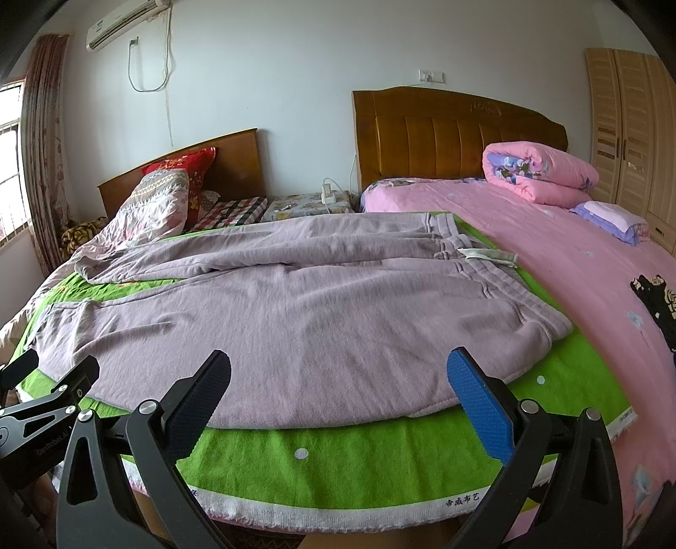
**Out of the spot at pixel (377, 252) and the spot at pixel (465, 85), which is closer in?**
the spot at pixel (377, 252)

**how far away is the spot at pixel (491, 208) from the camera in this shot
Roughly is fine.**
0.9 meters

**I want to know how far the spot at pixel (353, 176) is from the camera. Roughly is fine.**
1.6 meters

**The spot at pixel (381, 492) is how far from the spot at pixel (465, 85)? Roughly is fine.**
2.0 meters

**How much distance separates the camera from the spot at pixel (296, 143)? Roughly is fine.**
1.5 meters

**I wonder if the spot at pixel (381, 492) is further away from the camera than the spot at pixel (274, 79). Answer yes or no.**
no

